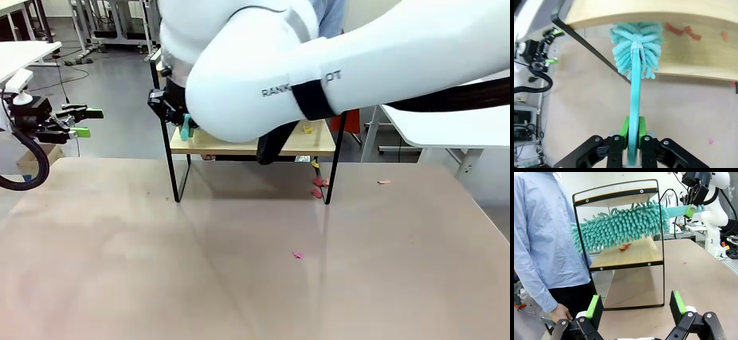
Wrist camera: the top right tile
1. What's the camera depth reading for the duster seen at x=636, y=49 in inches? Roughly is fine. Tell me briefly.
5 inches or so.
2. Is the spot at x=642, y=37 less than 7 inches out from the lens? (yes/no)
yes
3. distance camera the spot at x=560, y=89
Measure in inches. Roughly is fine. Tell me briefly.
21 inches or so.
4. Could you work out the distance between the spot at x=642, y=37 and the spot at x=560, y=89 in inches? Roughly is fine. Tell me briefly.
Looks like 20 inches.
